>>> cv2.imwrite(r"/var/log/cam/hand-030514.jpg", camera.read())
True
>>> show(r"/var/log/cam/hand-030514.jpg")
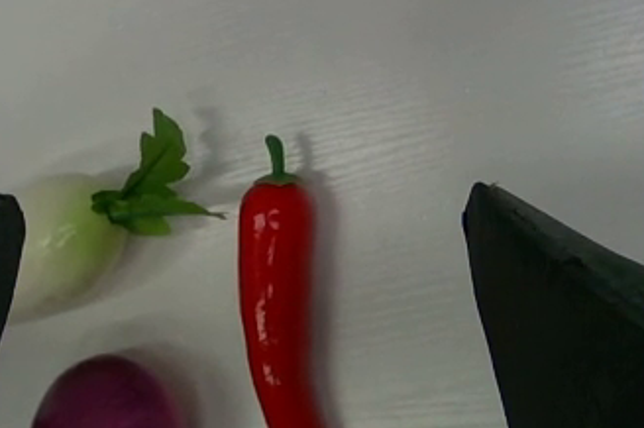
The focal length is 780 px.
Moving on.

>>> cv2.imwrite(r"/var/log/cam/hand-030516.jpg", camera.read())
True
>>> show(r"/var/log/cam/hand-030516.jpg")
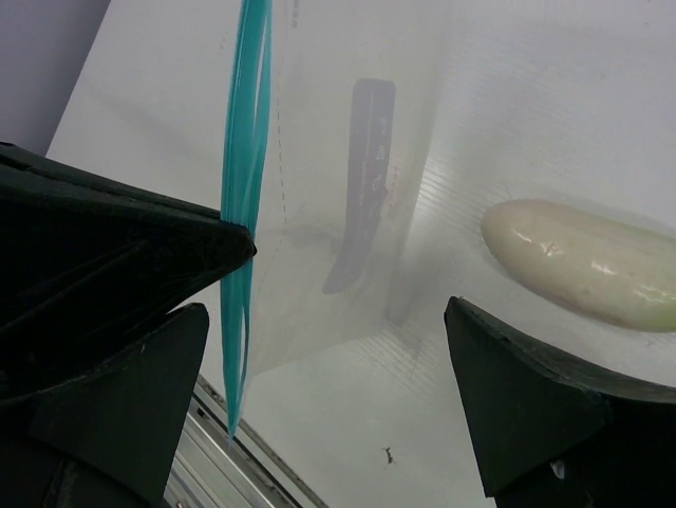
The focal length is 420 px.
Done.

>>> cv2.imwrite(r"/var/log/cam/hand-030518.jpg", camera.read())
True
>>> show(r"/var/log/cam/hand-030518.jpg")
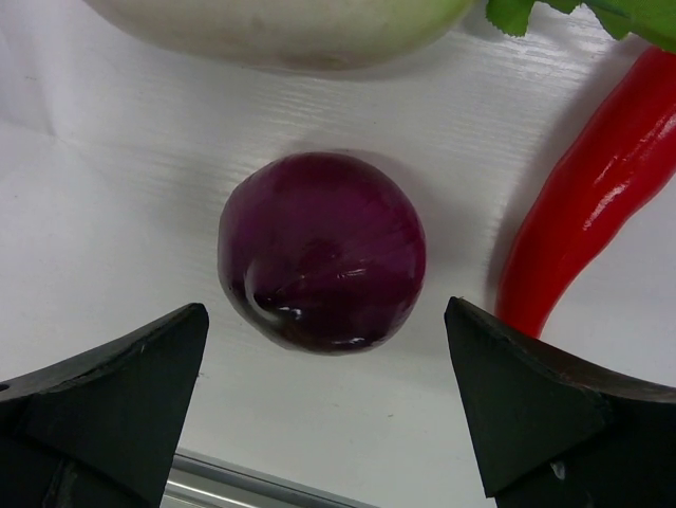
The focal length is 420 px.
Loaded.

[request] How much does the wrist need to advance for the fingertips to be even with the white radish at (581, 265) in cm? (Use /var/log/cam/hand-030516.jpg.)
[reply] 6.3 cm
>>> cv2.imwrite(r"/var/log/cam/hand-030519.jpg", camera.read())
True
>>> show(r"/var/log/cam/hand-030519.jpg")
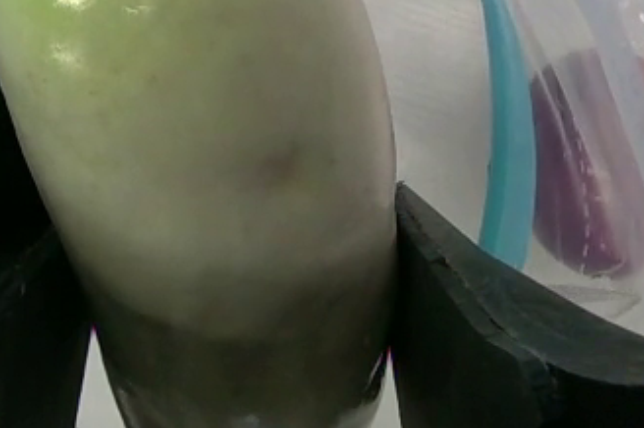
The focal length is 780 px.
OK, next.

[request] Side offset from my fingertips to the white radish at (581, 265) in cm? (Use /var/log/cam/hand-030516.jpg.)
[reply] 14.0 cm to the right
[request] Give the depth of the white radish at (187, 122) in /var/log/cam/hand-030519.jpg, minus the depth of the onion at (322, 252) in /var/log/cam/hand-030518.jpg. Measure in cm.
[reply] -3.3 cm
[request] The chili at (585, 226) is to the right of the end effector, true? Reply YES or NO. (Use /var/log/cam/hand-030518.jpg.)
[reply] YES
